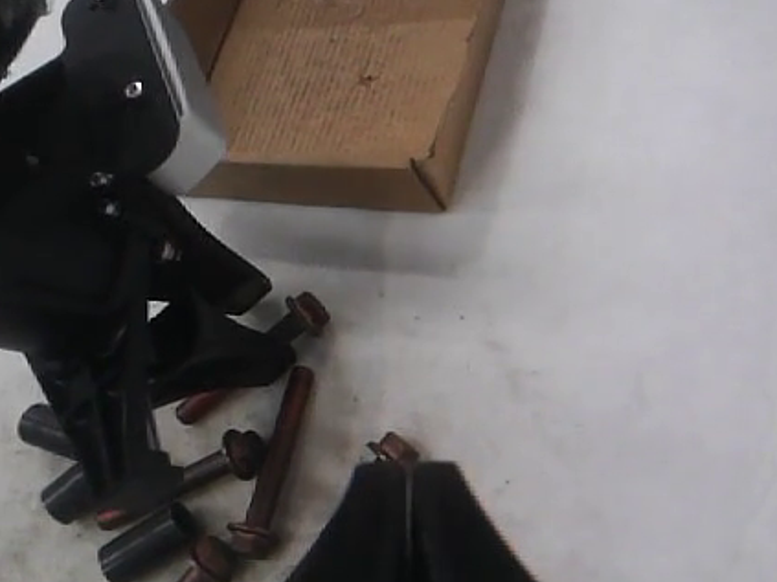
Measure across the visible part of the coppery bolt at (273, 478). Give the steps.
Physical size ≈ 7.2 cm
Opposite edges: (243, 555), (313, 382)
Size in the image = √((313 - 243)² + (555 - 382)²) = 187 px
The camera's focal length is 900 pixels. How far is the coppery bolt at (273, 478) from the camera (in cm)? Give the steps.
Distance = focal length · physical size / size in the image = 900 · 7.2 / 187 = 34.7 cm
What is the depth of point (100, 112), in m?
0.241
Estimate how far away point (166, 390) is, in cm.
31.7
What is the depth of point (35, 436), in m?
0.383
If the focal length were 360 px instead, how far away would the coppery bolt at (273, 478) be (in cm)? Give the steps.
Distance = focal length · physical size / size in the image = 360 · 7.2 / 187 = 13.9 cm
